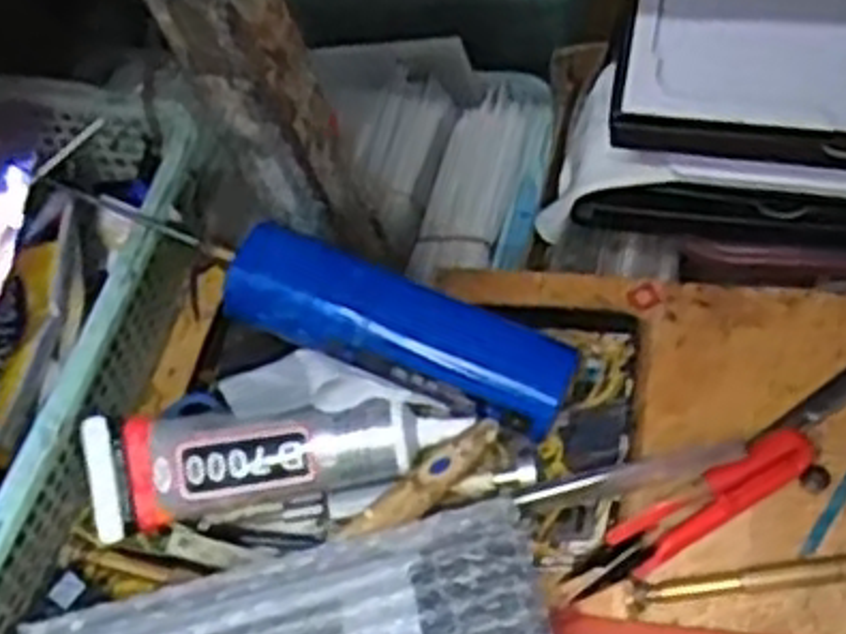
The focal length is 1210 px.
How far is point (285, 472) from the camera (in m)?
0.44
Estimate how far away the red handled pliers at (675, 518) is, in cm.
43.7
